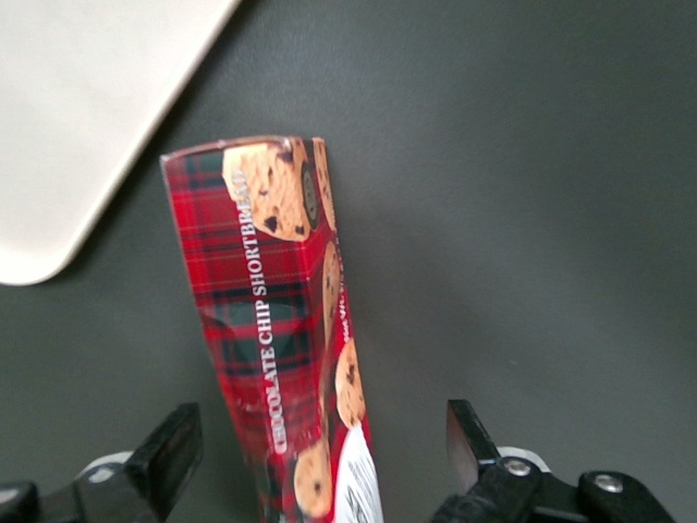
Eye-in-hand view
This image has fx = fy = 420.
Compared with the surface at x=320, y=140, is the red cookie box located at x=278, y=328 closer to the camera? Yes.
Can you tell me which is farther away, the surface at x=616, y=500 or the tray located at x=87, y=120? The tray located at x=87, y=120.
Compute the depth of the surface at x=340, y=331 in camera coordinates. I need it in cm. 18.6 centimeters.
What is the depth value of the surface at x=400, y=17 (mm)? 177 millimeters.
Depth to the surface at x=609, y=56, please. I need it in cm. 18.4 centimeters.
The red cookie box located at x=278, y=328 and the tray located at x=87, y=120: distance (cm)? 13.7 centimeters.
